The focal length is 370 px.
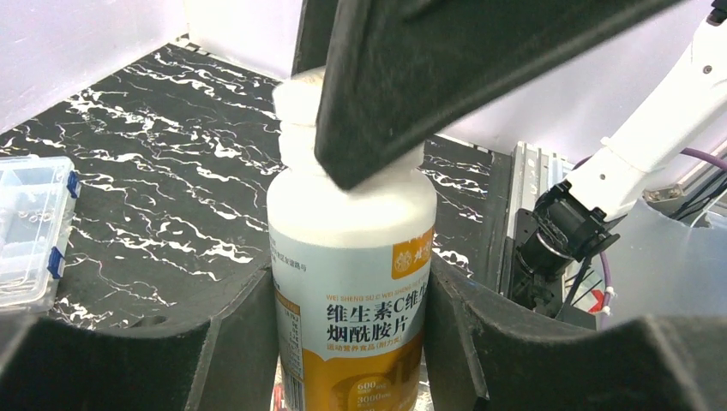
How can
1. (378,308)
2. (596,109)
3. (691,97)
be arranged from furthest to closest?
(596,109) → (691,97) → (378,308)

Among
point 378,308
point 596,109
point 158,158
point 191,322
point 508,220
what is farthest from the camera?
point 596,109

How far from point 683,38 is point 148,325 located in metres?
0.74

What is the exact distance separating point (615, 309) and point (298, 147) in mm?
574

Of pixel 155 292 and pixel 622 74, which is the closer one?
pixel 155 292

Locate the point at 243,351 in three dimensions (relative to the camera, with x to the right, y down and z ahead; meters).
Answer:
(-0.028, 0.035, 0.091)

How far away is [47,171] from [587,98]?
809 mm

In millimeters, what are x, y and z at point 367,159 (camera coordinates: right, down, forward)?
(2, -11, 80)

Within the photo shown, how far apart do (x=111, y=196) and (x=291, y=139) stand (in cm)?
51.0

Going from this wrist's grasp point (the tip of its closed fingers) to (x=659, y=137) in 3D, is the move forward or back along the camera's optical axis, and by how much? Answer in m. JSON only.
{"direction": "forward", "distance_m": 0.186}

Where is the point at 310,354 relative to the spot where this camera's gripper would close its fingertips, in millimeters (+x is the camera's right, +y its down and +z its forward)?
(-11, 26, -38)

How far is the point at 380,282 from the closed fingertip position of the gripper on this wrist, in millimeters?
53

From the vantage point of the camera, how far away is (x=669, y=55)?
549mm

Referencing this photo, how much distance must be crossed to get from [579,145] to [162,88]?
2.546 ft

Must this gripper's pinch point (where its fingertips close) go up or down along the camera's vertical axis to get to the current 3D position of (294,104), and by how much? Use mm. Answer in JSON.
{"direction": "up", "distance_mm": 42}

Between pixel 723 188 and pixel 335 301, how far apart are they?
807 mm

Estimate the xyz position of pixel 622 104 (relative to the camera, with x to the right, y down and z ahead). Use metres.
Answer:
(0.448, -0.176, 0.617)

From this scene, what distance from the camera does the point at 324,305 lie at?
101 millimetres

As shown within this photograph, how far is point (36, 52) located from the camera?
1.797ft

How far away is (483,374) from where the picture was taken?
7.2cm

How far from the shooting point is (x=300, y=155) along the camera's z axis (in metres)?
0.09

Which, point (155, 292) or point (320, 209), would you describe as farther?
point (155, 292)

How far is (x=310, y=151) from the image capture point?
3.45 inches

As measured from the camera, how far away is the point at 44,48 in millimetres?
556

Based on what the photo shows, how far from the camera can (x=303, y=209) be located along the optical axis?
93mm

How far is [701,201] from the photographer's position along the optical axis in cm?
63.6

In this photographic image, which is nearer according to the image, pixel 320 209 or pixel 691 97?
pixel 320 209
